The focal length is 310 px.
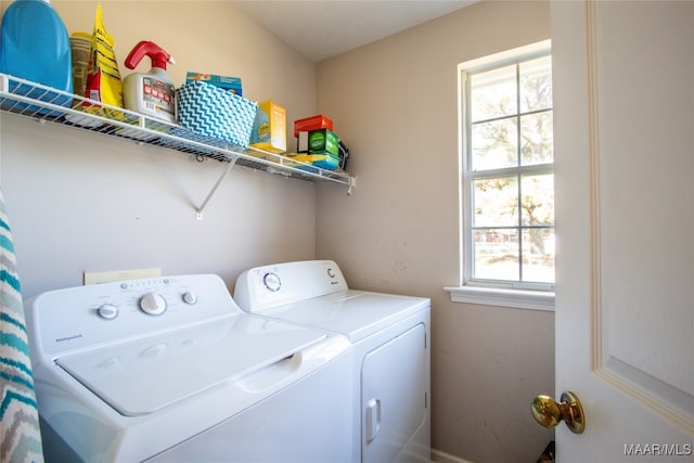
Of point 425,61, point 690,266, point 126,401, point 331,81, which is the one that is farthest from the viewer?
point 331,81

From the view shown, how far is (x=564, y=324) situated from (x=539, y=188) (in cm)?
120

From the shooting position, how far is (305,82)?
2217mm

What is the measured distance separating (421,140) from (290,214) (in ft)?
3.16

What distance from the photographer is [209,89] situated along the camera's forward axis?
109 centimetres

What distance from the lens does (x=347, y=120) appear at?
214 centimetres

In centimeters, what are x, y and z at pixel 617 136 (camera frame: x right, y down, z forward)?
(43, -15, 48)

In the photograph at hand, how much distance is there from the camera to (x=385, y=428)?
4.08ft

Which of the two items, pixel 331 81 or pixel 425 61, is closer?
pixel 425 61

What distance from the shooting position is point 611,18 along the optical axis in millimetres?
496

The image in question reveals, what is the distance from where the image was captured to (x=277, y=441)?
2.34 feet

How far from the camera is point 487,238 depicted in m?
1.75

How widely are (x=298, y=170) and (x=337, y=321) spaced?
0.90m

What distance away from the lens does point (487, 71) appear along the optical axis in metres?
1.76

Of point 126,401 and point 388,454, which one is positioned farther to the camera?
point 388,454

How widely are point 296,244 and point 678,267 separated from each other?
190cm

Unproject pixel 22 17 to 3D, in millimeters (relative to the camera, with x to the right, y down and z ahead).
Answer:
(-881, -579, 829)

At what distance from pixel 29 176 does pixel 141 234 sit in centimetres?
39

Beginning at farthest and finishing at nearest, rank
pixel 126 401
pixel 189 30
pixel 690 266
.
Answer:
pixel 189 30, pixel 126 401, pixel 690 266

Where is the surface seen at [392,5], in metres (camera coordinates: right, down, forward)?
(0.25, -1.26, 1.71)

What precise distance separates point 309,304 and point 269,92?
1327 mm

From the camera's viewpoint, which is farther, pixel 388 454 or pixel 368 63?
pixel 368 63

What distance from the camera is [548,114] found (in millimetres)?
1594
